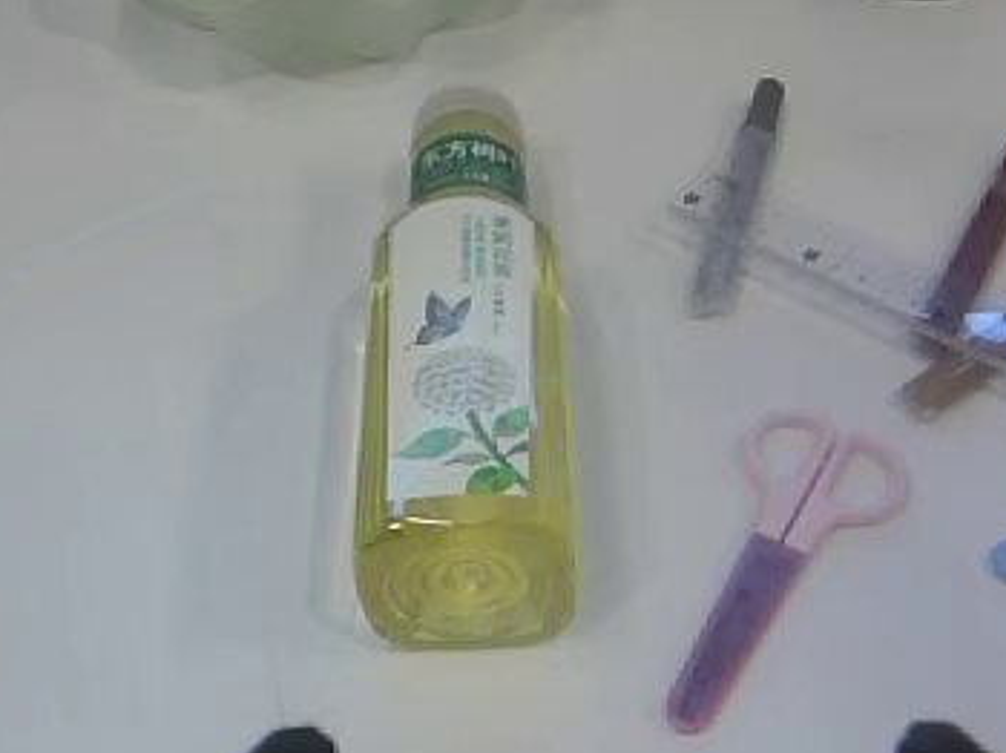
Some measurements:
the yellow bottle seen at 464,561 breadth	57mm
